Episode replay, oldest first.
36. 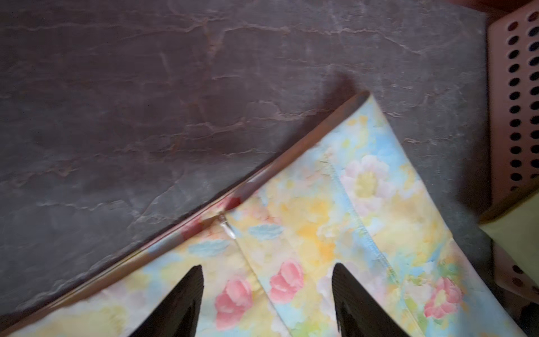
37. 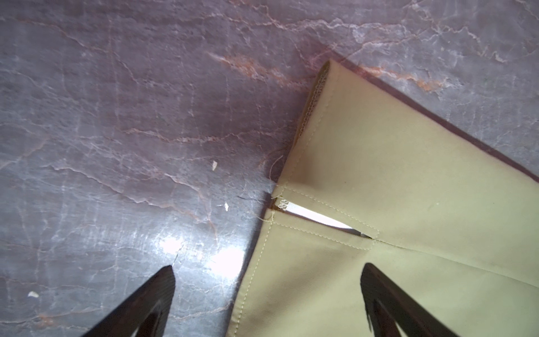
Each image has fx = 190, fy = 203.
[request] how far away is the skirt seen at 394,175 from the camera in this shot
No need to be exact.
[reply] 13 centimetres
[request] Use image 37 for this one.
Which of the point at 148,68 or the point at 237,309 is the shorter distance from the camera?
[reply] the point at 148,68
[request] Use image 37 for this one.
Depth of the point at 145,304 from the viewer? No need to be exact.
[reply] 7 centimetres
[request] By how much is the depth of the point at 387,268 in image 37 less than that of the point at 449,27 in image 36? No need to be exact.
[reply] 7 centimetres
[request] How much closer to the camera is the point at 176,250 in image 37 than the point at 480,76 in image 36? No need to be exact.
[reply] 10 centimetres
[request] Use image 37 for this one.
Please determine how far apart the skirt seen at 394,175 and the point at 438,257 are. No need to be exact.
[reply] 9 centimetres
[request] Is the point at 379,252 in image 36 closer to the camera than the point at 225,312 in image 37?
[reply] no
